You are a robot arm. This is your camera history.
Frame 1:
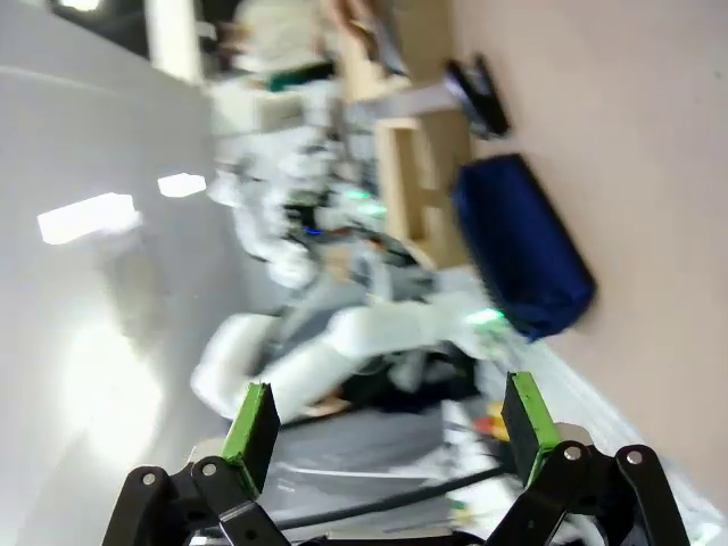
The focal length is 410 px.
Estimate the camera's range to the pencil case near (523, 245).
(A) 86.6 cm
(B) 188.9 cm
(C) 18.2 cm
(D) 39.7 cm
(D) 39.7 cm
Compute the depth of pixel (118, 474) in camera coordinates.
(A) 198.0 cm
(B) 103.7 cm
(A) 198.0 cm
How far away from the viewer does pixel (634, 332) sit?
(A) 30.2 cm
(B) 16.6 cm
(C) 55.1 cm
(A) 30.2 cm
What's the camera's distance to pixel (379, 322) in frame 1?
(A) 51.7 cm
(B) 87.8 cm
(B) 87.8 cm
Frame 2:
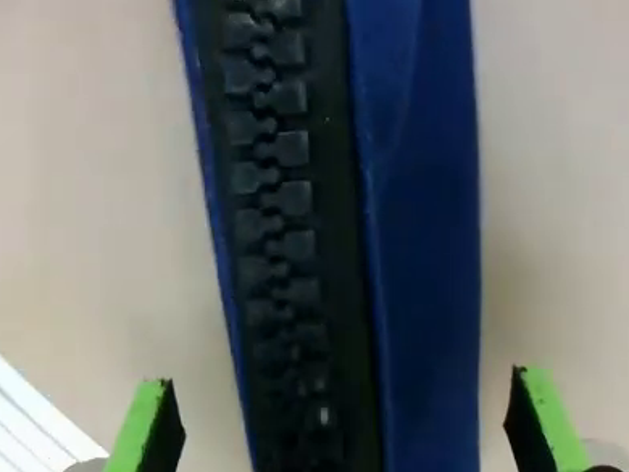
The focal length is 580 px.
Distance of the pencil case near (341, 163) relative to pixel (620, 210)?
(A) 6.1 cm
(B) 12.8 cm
(B) 12.8 cm
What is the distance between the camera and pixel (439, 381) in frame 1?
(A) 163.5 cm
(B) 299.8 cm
(B) 299.8 cm
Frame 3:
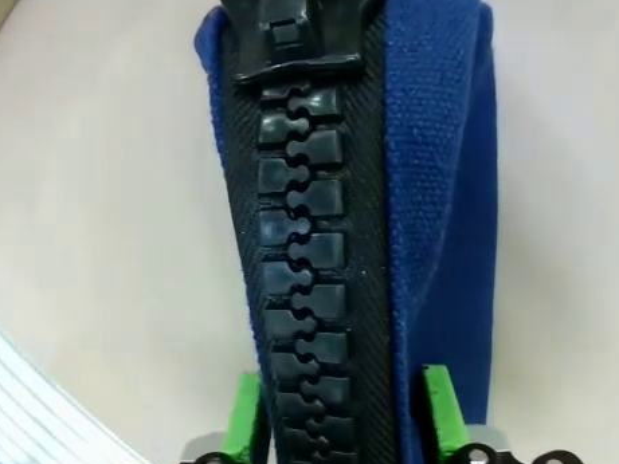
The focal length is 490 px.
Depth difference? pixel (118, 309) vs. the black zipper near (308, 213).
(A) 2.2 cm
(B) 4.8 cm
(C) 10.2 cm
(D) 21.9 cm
(C) 10.2 cm
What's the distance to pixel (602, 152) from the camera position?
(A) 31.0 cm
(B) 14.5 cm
(B) 14.5 cm
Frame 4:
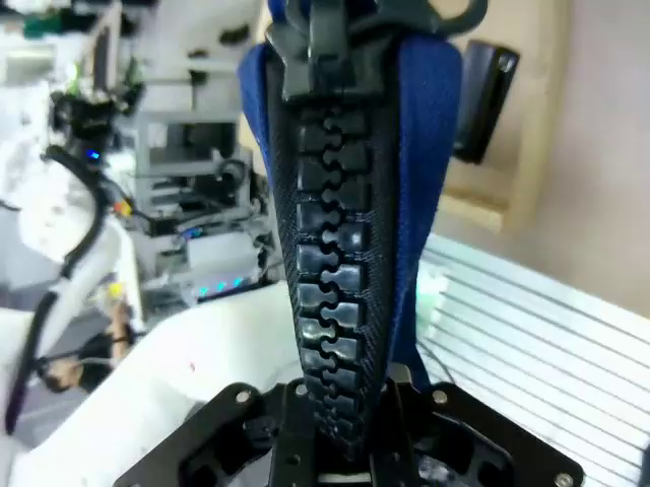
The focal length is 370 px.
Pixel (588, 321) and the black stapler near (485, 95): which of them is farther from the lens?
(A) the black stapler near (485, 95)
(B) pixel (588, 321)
(B) pixel (588, 321)
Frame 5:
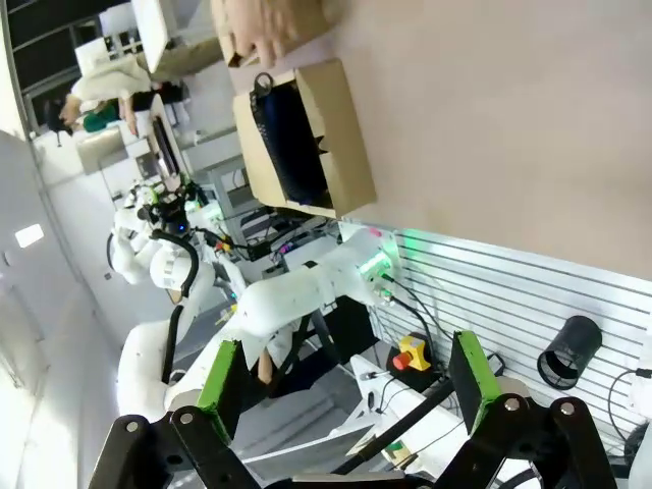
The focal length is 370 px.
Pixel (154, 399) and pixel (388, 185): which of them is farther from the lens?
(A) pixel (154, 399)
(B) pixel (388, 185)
(A) pixel (154, 399)
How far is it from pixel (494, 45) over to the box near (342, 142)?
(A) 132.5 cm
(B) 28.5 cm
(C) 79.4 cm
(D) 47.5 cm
(B) 28.5 cm
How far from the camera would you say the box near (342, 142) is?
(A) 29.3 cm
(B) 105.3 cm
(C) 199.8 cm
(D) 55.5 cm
(D) 55.5 cm
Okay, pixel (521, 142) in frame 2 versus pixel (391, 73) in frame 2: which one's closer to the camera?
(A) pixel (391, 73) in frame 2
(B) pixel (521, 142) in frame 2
(A) pixel (391, 73) in frame 2
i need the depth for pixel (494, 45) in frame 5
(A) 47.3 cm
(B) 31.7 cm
(B) 31.7 cm
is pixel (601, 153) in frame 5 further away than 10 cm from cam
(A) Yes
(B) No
(A) Yes
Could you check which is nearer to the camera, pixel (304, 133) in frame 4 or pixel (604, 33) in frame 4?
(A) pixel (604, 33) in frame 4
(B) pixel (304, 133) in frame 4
(B) pixel (304, 133) in frame 4
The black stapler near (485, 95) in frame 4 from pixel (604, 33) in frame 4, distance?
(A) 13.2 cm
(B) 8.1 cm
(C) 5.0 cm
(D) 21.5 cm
(A) 13.2 cm
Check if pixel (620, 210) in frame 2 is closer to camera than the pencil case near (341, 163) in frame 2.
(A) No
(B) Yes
(A) No
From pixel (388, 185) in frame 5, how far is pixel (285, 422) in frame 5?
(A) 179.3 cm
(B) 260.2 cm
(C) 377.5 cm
(C) 377.5 cm
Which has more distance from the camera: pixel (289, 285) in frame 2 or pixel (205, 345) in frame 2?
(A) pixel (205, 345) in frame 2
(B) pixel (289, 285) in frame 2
(A) pixel (205, 345) in frame 2
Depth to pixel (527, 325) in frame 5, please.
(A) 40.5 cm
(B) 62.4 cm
(B) 62.4 cm
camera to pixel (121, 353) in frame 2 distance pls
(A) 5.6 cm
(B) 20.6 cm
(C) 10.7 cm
(B) 20.6 cm
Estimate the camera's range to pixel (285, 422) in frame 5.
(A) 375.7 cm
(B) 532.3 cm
(A) 375.7 cm
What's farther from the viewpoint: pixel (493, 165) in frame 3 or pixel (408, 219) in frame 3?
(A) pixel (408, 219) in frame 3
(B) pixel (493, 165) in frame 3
(B) pixel (493, 165) in frame 3
